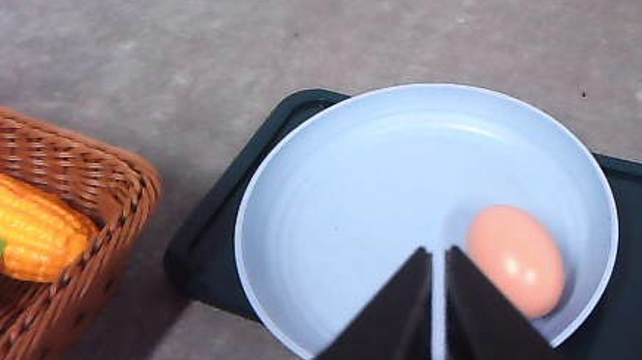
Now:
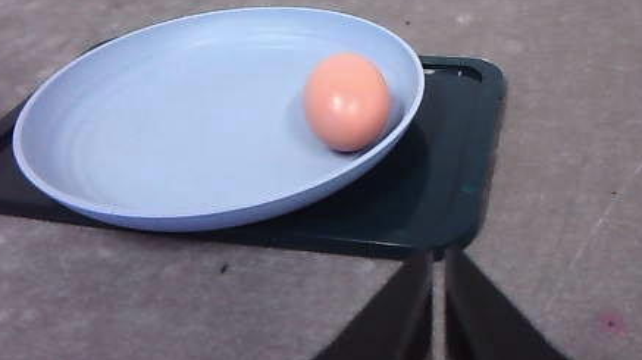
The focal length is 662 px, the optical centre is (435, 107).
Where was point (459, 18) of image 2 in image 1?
[639, 94]
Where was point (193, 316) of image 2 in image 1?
out of view
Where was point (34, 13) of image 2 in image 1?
[220, 36]
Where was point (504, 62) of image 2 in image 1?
out of view
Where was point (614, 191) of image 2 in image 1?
out of view
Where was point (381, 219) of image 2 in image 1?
out of view
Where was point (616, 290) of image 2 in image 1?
out of view
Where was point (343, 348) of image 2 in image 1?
on the gripper
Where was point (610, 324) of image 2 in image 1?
out of view
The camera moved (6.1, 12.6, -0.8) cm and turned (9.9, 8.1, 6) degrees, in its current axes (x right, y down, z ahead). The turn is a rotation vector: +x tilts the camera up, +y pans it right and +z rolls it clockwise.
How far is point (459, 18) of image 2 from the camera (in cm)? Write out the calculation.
Match in image 1: (639, 94)
Lens distortion: small
Corrected for the turn = (639, 94) rotated by (-9.9, -8.1, -6) degrees = (545, 192)
Shift in y = 192 - 18 = 174 px
Pixels from centre = 192 - 107 = 85 px
Depth = (focal length · move down - pixels from centre · move ahead) / shift = (662 · 12.6 - 85 · (-0.8)) / 174 = (8341.2 - (-68)) / 174 = 8409.2 / 174 = 48.3 cm
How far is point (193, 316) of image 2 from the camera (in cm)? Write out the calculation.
Match in image 1: out of view, so can't triangulate
Depth by eye ≈ 26.4 cm
